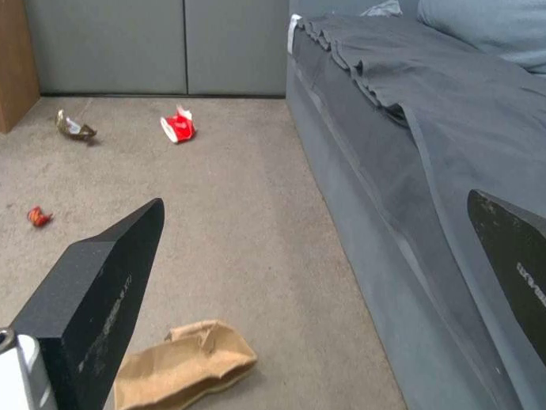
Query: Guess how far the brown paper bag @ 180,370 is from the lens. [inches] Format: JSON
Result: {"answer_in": 23.6}
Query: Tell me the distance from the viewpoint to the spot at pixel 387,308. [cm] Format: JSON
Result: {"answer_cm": 63.3}
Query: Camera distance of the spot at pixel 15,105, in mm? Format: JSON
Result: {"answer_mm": 1261}
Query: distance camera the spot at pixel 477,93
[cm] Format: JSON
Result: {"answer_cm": 64.9}
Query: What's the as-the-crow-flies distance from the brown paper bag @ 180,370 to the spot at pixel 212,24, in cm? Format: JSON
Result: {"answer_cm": 104.1}
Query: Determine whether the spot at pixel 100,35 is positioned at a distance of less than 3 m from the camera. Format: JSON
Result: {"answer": true}
